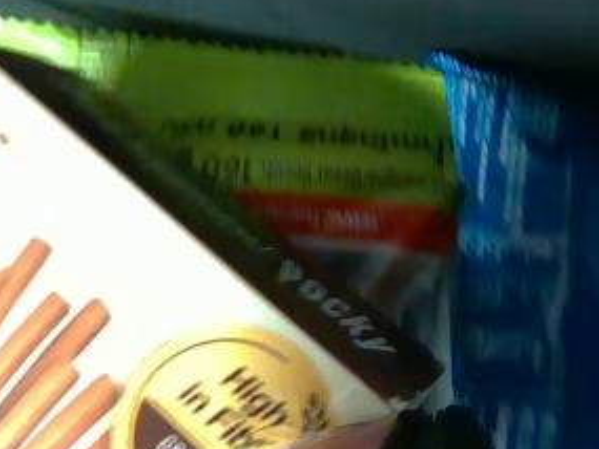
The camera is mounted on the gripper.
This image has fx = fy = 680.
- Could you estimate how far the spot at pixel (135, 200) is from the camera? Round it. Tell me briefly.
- The spot at pixel (135, 200) sits about 9 centimeters away.
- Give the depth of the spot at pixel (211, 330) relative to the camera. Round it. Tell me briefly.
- About 9 centimeters.
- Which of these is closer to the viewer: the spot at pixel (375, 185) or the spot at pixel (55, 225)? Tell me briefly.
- The spot at pixel (55, 225) is nearer the lens.
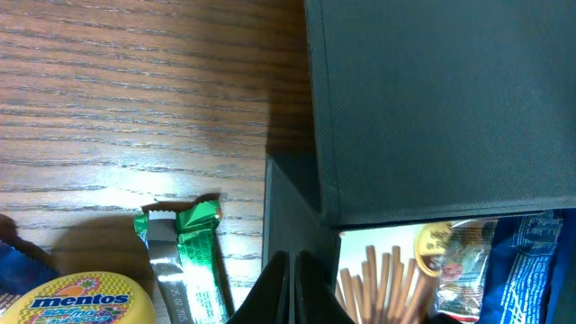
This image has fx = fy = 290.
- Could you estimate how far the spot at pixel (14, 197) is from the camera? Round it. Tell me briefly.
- The spot at pixel (14, 197) sits about 13 centimeters away.
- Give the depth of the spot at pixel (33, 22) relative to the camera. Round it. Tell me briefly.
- About 11 centimeters.
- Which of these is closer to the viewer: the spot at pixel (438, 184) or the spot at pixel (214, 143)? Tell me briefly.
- The spot at pixel (438, 184) is nearer the lens.
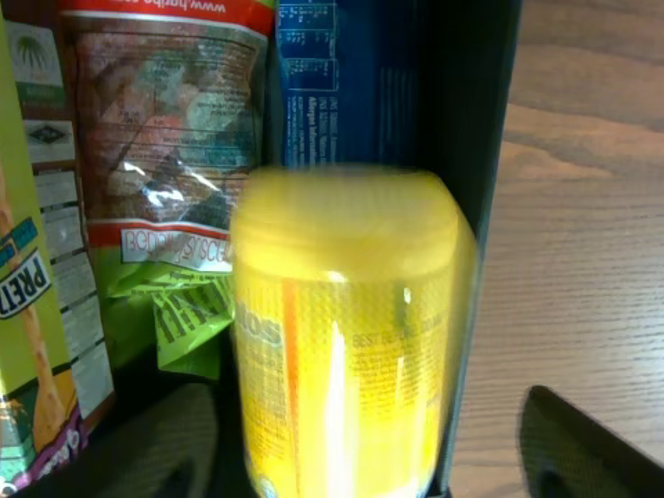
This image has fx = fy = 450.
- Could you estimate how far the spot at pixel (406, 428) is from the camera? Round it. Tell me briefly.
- The spot at pixel (406, 428) sits about 11 centimeters away.
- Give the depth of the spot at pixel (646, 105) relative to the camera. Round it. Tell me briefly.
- About 18 centimeters.
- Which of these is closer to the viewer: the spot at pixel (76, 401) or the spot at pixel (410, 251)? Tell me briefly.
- The spot at pixel (410, 251) is nearer the lens.
